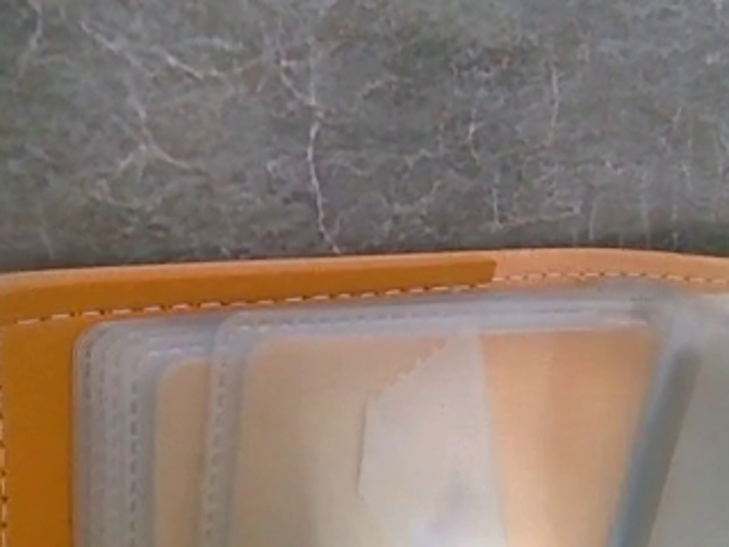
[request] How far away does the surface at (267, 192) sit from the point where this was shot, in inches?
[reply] About 3.6 inches from the camera.
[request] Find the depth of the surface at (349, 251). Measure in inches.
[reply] Approximately 3.9 inches.
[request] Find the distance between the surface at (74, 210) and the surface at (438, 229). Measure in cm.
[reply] About 4.1 centimeters apart.
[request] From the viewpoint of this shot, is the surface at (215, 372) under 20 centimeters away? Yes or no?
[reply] yes
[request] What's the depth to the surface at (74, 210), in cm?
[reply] 8.3 centimeters, roughly.
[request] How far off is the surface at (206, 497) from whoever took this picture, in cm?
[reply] Approximately 9.4 centimeters.
